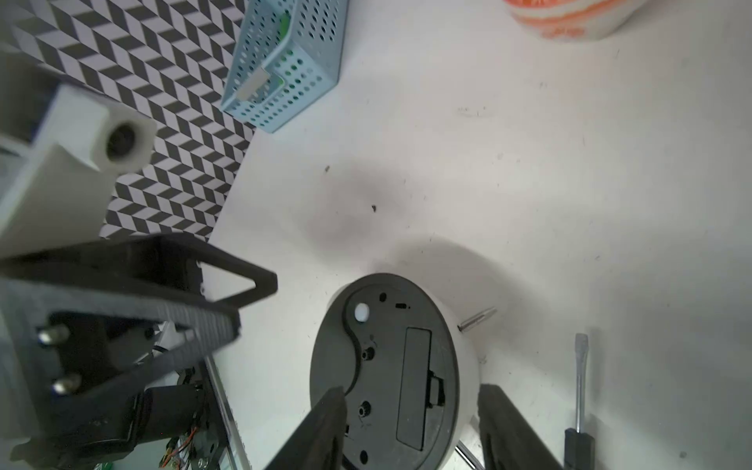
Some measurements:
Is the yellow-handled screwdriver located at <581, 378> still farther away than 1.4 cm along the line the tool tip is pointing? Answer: Yes.
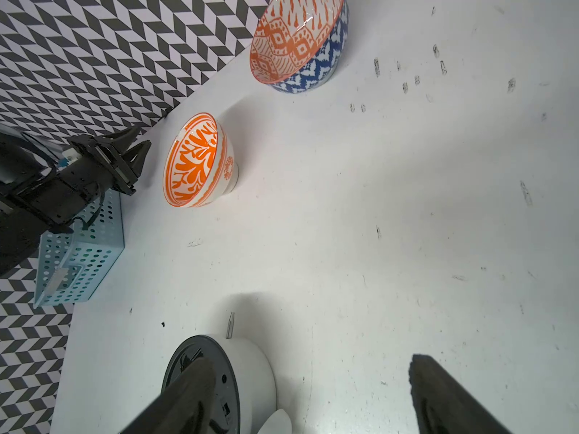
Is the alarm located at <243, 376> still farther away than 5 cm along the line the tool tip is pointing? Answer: Yes.
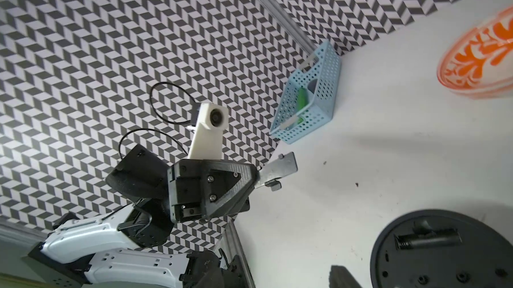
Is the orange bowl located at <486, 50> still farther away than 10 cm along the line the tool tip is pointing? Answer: Yes.
